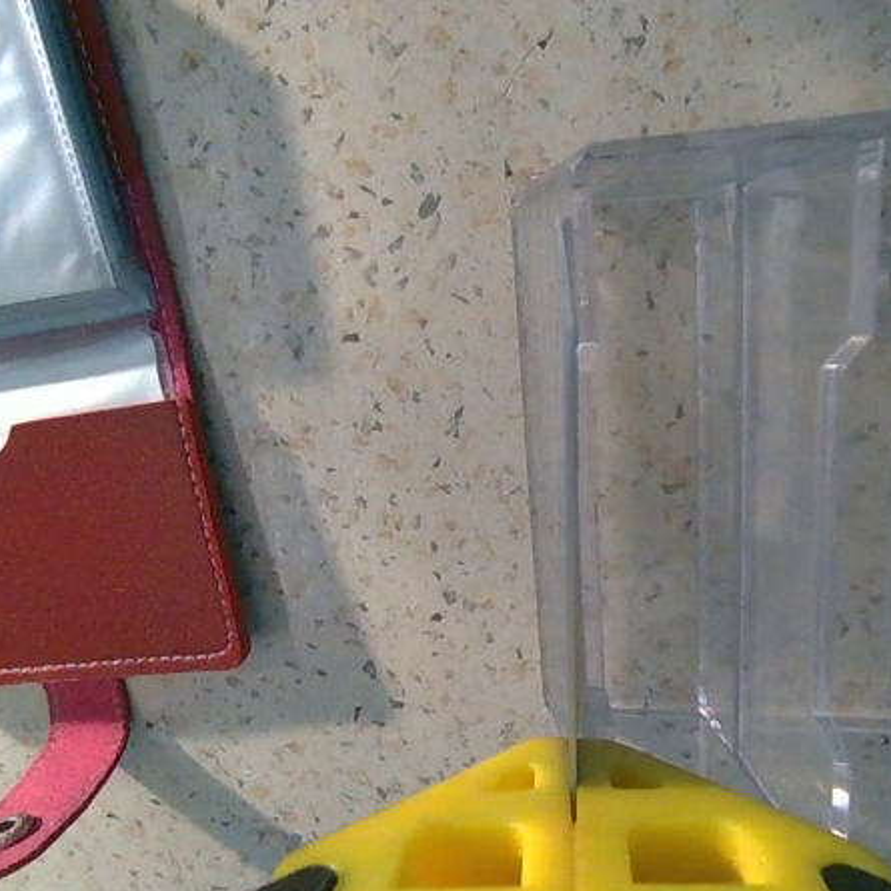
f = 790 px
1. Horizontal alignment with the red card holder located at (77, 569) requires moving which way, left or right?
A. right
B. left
B. left
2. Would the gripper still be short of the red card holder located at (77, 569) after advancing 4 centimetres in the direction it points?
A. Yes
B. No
A. Yes
